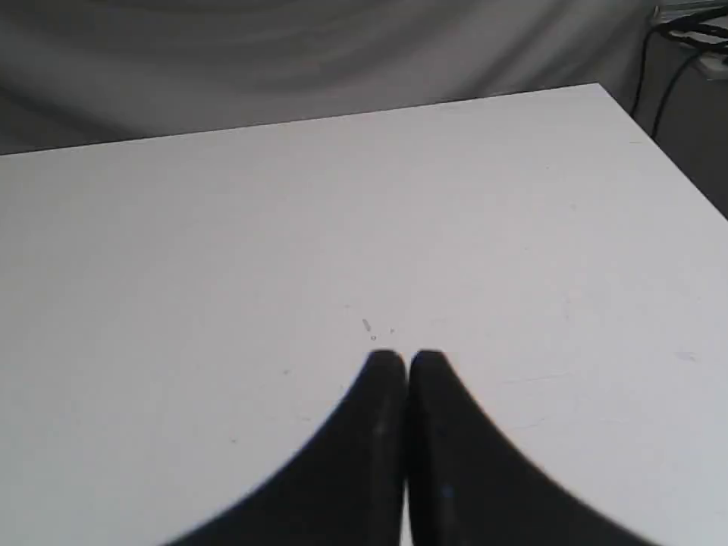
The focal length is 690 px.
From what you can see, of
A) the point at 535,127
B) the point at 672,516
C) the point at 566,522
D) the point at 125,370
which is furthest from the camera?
the point at 535,127

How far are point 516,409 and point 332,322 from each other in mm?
104

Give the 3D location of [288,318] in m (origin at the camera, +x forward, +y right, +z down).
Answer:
(0.354, -0.038, 0.023)

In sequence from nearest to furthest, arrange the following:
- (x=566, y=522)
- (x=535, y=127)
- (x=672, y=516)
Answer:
(x=566, y=522) → (x=672, y=516) → (x=535, y=127)

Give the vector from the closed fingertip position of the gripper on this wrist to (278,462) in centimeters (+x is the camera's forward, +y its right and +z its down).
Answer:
(16.0, -4.1, 5.2)

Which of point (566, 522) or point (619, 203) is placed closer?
point (566, 522)

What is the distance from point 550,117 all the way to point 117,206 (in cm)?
31.7

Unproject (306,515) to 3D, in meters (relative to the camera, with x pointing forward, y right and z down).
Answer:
(0.067, -0.005, 0.023)

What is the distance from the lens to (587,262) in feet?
1.188

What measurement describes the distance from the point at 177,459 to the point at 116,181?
271 millimetres

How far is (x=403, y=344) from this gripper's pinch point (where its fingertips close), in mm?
207

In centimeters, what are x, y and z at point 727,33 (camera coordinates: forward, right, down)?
(69.1, 38.0, -25.0)

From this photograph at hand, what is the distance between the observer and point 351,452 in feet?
0.270

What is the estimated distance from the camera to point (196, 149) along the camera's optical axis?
53.0cm

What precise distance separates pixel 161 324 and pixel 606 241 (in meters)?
0.242

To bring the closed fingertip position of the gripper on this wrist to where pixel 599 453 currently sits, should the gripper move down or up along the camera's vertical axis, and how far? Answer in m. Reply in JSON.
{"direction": "down", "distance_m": 0.046}

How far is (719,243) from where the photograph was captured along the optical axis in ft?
1.189

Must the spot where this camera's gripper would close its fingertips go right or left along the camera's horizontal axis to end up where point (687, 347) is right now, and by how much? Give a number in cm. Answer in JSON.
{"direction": "right", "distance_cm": 13.7}

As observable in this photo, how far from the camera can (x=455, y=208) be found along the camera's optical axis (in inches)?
16.56

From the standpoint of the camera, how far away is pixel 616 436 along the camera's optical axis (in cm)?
27.1

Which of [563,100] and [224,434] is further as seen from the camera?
[563,100]

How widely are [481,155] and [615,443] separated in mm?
253

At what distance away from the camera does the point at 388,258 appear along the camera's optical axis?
38.5 cm

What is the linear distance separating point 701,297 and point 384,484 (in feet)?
0.992

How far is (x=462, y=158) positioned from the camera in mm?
473

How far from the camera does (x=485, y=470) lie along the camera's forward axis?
7.8 cm

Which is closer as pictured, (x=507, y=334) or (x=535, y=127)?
(x=507, y=334)
